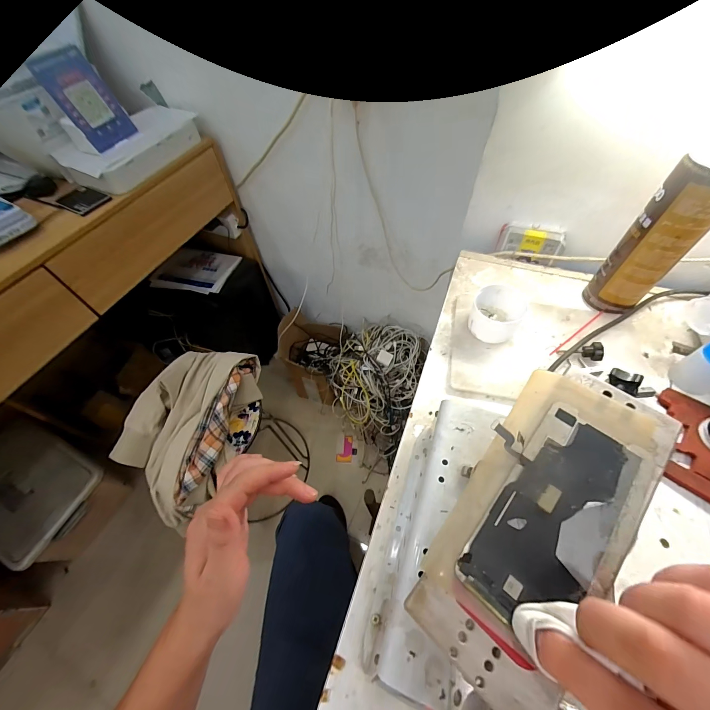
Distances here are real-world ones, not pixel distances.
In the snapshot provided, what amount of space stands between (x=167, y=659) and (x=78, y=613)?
1124mm

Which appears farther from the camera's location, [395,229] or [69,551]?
[69,551]

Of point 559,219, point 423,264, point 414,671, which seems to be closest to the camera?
point 414,671

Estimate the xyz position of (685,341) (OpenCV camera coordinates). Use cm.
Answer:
(43.6, -1.8, 41.3)

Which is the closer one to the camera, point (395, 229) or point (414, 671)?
point (414, 671)

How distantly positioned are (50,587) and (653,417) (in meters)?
1.419

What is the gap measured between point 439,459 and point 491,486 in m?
0.077

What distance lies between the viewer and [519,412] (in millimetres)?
226

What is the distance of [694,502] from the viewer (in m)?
0.320

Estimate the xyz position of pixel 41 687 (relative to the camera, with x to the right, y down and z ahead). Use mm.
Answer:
(-845, 896, 847)

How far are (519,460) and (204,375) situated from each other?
67.8 cm

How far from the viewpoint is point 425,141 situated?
66.7 cm

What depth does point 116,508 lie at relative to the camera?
1008 mm

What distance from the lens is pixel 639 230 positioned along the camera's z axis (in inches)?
14.58

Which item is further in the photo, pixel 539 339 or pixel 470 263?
pixel 470 263

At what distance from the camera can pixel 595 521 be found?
7.13 inches

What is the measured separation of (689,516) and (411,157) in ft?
2.396

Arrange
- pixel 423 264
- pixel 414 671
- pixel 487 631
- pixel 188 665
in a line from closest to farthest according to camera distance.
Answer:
pixel 487 631 → pixel 414 671 → pixel 188 665 → pixel 423 264

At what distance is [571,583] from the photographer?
166 mm

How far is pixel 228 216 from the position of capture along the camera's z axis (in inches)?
36.01

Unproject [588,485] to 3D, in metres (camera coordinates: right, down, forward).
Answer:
(0.142, 0.079, 0.191)

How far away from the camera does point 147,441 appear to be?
2.201 ft

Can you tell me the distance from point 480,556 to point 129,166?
87.9cm
